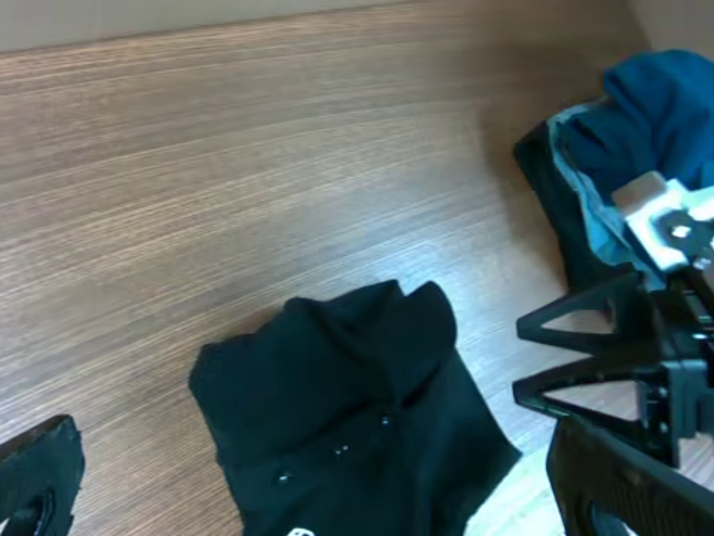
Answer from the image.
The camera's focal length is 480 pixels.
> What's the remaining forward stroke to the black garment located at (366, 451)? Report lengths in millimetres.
182 mm or so.
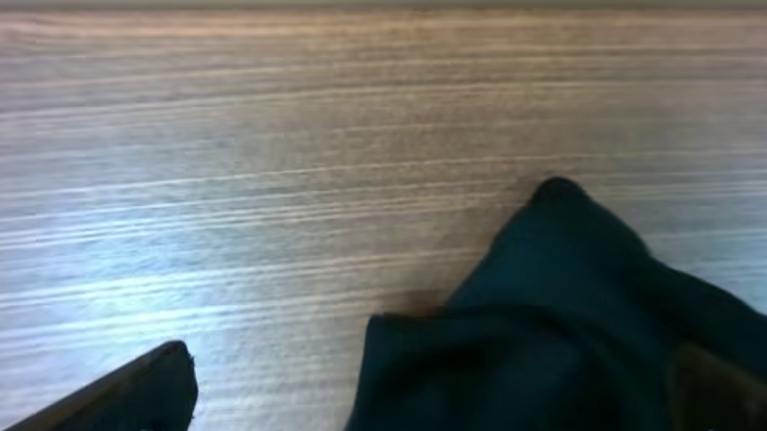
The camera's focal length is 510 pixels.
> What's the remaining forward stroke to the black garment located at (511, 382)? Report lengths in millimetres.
61 mm or so.
